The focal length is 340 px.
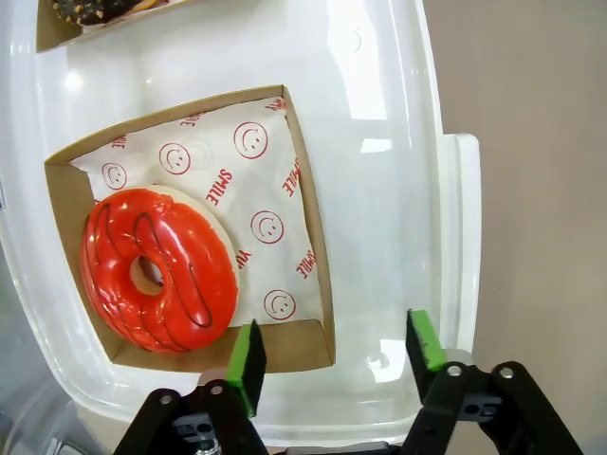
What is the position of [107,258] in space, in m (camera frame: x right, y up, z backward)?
(-0.099, -0.013, -0.155)

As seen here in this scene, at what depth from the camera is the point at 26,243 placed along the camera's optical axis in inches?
7.56

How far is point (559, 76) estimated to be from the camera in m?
0.137

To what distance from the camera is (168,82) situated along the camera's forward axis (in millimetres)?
157

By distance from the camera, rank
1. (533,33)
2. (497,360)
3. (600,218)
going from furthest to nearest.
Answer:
(497,360), (600,218), (533,33)

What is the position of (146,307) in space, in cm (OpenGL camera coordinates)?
(-7.9, -3.8, -16.0)

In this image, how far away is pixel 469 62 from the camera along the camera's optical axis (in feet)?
0.471

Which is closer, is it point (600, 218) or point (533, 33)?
point (533, 33)

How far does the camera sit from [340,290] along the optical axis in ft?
0.566

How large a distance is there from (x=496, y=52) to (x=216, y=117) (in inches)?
5.76

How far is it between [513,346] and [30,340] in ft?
1.223

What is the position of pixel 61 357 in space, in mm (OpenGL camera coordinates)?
(-194, -101, -214)

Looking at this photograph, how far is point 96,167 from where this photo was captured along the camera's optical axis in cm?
17.1

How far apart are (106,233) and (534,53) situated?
0.795ft

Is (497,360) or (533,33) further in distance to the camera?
(497,360)

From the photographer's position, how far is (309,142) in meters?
0.155

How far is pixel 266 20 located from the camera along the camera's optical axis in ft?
0.464

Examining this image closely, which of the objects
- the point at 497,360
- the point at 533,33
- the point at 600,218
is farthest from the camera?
the point at 497,360

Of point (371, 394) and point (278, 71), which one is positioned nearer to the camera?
point (278, 71)

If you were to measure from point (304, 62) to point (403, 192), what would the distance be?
0.076m

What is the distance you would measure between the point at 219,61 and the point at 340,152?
2.93 inches

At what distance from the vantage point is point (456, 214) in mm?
144

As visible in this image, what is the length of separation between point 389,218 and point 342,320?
60 millimetres
